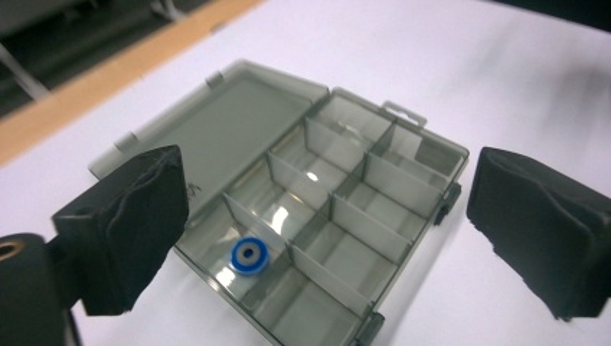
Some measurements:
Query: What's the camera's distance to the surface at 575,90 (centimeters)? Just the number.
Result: 34.6
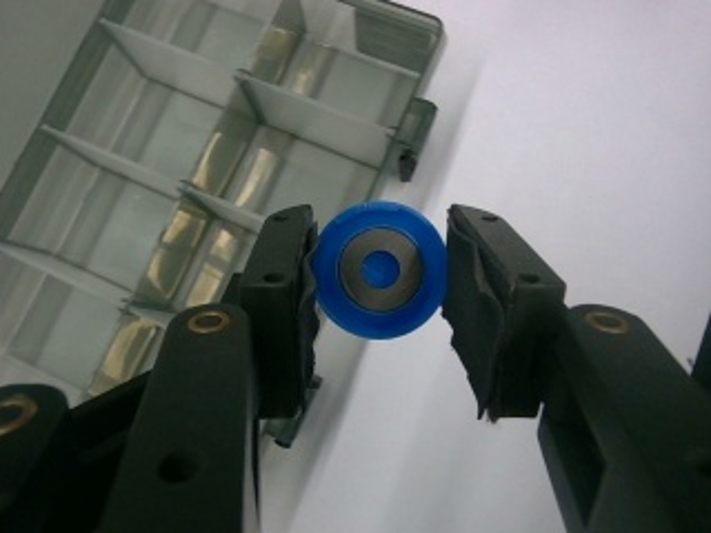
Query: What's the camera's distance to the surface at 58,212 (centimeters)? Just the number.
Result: 21.9
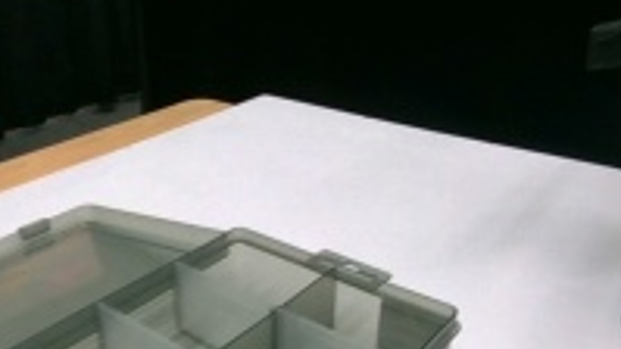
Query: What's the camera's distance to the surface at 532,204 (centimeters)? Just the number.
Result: 51.7
